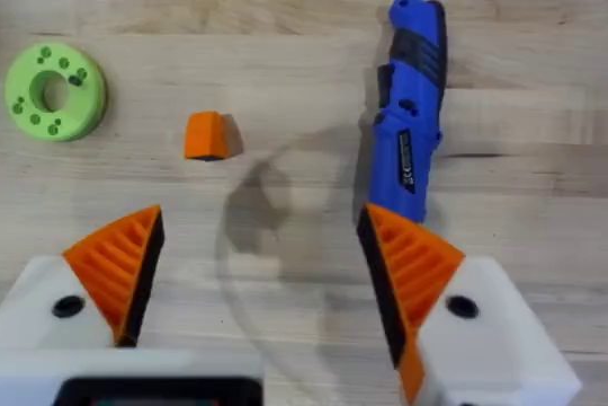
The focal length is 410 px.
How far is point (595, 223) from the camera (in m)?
0.357
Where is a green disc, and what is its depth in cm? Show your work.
Location: (51, 60)
Edge pixels: (5, 91), (105, 91)
Size in the image = 105 - 5 = 100 px
Real size ≈ 9.0 cm
Distance from the camera = focal length · real size / size in the image = 410 · 9.0 / 100 = 36.9 cm
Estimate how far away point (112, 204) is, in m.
0.391
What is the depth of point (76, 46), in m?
0.384
